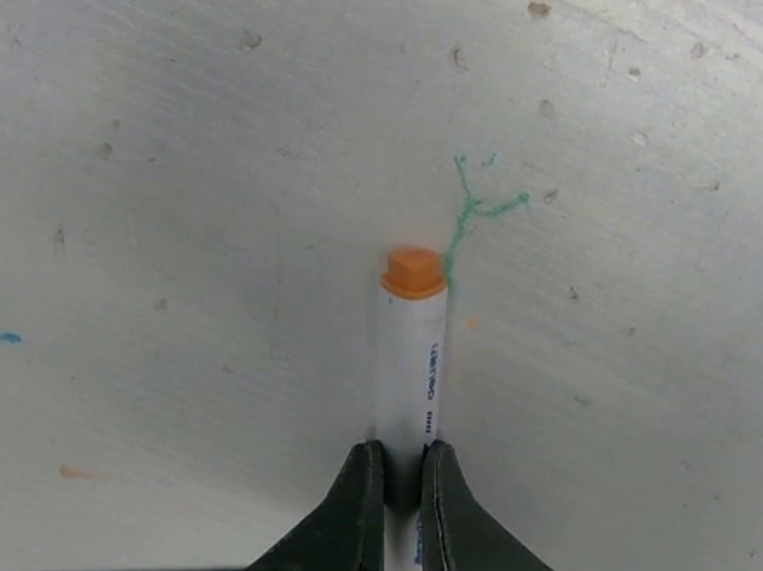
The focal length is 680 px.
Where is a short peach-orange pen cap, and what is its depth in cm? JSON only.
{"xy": [414, 275], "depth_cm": 13.2}
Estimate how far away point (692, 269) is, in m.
0.13
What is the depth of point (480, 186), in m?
0.13
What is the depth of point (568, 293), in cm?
13.4
